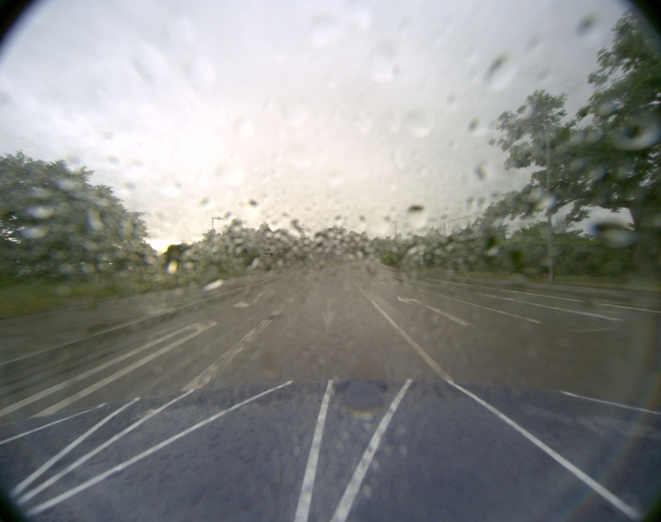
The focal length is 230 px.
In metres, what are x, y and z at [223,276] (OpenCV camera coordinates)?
(-8.58, 1.05, 18.44)

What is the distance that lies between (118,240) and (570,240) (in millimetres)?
46325

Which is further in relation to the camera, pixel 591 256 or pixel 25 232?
pixel 591 256

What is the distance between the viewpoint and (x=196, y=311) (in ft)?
25.3

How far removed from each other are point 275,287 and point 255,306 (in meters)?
6.13

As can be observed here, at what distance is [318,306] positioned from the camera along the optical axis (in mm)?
8594

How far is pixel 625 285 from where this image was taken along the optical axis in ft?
34.8

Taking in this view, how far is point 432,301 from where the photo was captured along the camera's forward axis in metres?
8.80

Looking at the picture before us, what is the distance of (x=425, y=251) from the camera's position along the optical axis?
28797mm

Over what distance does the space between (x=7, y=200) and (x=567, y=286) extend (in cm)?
2919

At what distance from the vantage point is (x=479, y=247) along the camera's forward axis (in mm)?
26124

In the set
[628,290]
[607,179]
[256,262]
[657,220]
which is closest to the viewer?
[628,290]

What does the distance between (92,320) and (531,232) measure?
154 ft

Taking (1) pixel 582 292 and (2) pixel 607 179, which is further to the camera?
(2) pixel 607 179

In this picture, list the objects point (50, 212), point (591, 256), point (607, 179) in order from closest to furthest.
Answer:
1. point (607, 179)
2. point (50, 212)
3. point (591, 256)

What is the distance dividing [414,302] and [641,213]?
43.6 feet

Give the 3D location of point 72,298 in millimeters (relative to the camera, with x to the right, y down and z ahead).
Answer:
(-9764, 1317, 8752)

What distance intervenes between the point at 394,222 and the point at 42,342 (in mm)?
41219

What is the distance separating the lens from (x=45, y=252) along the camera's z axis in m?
15.2

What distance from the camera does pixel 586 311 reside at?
6.60m

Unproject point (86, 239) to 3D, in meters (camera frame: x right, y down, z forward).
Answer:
(-15.54, -1.55, 14.68)

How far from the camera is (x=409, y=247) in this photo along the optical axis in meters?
34.4

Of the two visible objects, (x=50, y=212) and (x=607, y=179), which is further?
(x=50, y=212)
